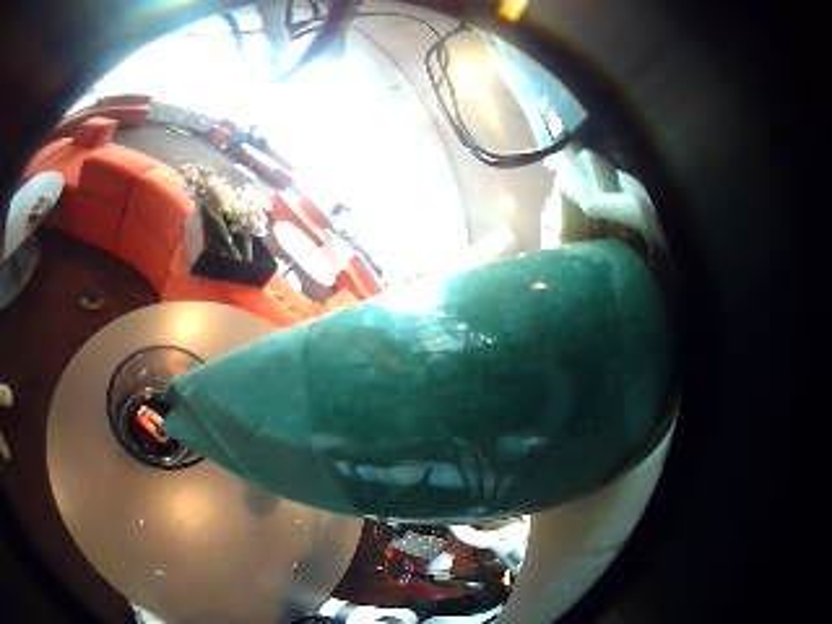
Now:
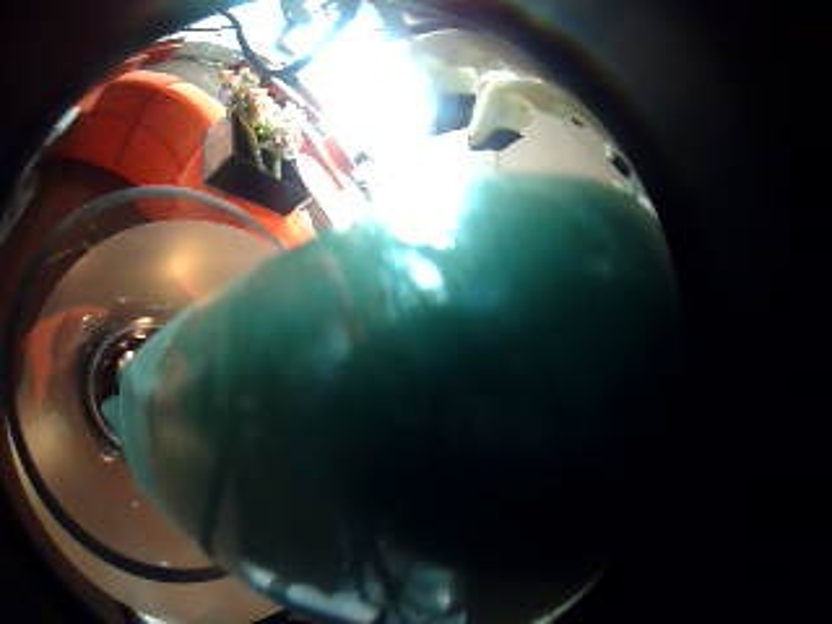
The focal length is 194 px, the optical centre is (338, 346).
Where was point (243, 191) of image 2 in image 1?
[221, 274]
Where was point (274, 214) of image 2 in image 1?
[252, 288]
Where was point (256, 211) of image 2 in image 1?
[236, 289]
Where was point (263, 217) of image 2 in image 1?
[244, 292]
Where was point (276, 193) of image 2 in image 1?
[250, 271]
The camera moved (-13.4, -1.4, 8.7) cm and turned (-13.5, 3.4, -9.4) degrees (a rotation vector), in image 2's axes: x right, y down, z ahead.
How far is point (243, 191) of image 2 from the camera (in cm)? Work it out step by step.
In image 1: (221, 274)
Lens distortion: too large to triangulate
Depth ~ 47.3 cm
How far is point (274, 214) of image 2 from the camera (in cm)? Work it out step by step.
In image 1: (252, 288)
Lens distortion: too large to triangulate
Depth ~ 64.7 cm
